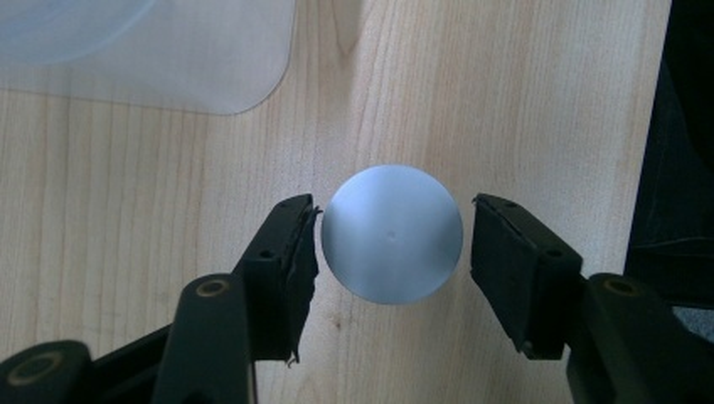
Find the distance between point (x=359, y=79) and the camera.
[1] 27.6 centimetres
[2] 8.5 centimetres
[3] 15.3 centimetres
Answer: 3
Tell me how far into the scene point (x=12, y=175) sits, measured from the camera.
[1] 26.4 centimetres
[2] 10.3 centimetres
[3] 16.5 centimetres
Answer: 3
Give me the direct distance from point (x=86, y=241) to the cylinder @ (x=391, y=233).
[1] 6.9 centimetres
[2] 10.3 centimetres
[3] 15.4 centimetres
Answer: 3
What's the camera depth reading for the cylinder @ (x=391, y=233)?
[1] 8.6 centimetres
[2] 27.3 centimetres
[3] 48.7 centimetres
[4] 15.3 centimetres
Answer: 1
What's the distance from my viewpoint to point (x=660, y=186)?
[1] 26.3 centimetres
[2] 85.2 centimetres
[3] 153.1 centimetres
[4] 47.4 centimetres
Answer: 1
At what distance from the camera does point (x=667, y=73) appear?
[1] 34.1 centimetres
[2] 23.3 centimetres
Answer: 2
